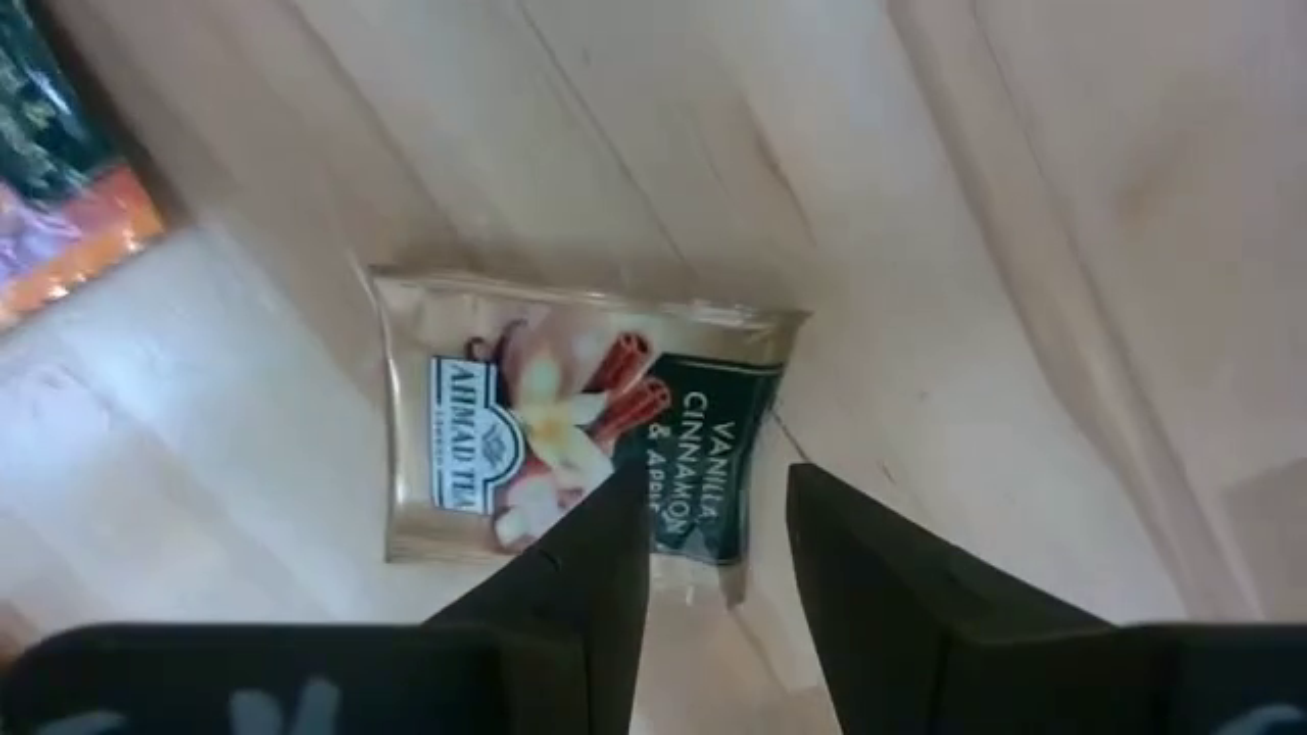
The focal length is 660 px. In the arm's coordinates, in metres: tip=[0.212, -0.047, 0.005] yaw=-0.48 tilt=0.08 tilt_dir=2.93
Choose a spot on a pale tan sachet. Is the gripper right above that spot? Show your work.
Pale tan sachet: pixel (583, 427)
Where the gripper would land: (718, 441)
Gap right in the picture ≈ -0.026 m
Gap up in the picture ≈ 0.001 m
Picture right, in the arm's axes = (cos(yaw), sin(yaw)) = (cos(-0.48), sin(-0.48)) = (0.887, -0.462)
Picture up, in the arm's axes = (-sin(yaw), cos(yaw)) = (0.462, 0.887)
Move = gap right × picture right + gap up × picture up = -0.026 × (0.887, -0.462) + 0.001 × (0.462, 0.887) = (-0.023, 0.013) m
Goal = tip + move = (0.212, -0.047) + (-0.023, 0.013) = (0.189, -0.034) m
Length of the move = √((-0.023)² + 0.013²) = 0.026 m
Lined up (within 0.02 m)? 0.026 ≥ 0.02, so no
